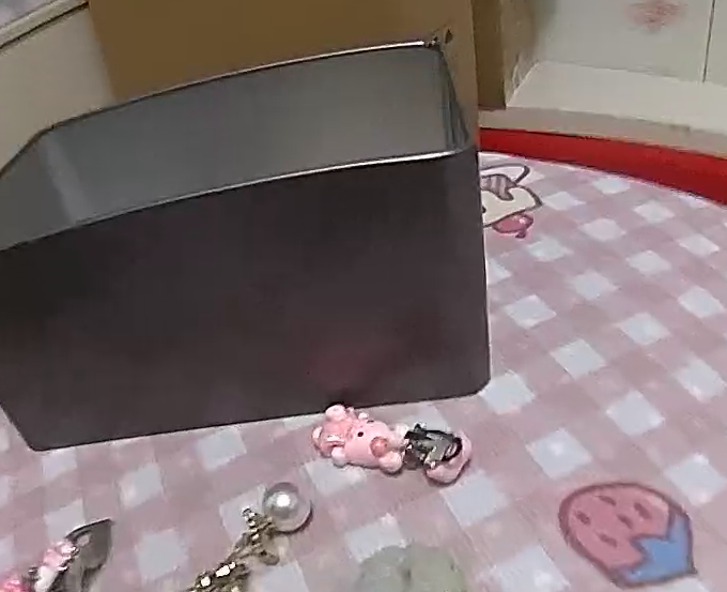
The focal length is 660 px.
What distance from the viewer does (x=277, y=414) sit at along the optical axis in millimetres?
174

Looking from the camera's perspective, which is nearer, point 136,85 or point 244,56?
point 244,56

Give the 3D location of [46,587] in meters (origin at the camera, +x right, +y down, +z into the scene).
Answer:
(-0.083, 0.068, 0.143)

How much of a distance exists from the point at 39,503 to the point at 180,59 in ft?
2.619

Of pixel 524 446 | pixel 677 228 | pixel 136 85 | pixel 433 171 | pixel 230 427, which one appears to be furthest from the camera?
pixel 136 85

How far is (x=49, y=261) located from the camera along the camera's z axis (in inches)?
5.67

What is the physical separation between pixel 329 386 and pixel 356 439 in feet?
0.056

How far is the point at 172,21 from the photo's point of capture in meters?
0.811

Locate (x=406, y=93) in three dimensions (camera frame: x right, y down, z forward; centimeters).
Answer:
(1.3, -6.8, 21.4)

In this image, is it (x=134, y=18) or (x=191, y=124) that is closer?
(x=191, y=124)

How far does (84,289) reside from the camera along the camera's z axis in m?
0.149

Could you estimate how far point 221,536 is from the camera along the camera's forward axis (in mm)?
147

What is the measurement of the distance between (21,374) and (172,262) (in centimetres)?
6.0

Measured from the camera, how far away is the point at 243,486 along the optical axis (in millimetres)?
159

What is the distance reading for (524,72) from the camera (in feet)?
4.230

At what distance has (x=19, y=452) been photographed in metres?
0.185

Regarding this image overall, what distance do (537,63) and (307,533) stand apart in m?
1.393

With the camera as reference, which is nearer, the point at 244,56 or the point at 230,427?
the point at 230,427

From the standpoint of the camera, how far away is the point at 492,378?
174 mm

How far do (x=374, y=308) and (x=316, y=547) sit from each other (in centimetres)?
5.6

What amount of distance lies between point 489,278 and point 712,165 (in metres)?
0.996

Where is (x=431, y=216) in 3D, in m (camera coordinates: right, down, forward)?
(0.014, -0.017, 0.139)

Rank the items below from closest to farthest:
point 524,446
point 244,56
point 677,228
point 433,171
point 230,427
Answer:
point 433,171
point 524,446
point 230,427
point 677,228
point 244,56
